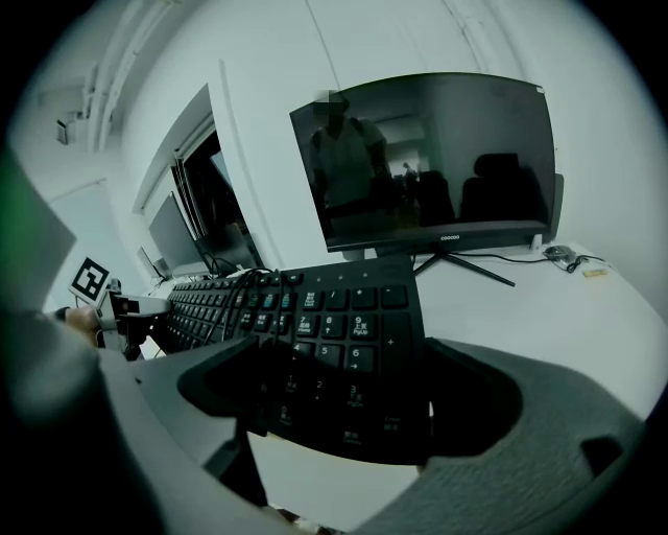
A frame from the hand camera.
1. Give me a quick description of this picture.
A fisheye view from a gripper shows a black keyboard between its jaws, with a dark monitor on a white desk against a white wall.
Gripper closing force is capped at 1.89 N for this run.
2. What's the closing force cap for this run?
The closing force cap is 1.89 N.
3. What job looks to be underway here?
Handling a keyboard at a desk
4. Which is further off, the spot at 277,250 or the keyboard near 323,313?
The spot at 277,250 is the more distant one.
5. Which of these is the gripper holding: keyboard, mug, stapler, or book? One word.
Keyboard
